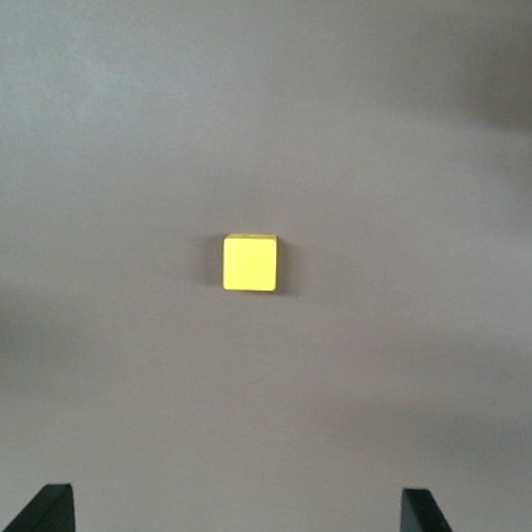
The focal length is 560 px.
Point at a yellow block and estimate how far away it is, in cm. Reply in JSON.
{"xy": [249, 260], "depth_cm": 52.8}
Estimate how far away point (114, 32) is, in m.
0.534
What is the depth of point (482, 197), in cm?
55.5
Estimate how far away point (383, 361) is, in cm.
59.5
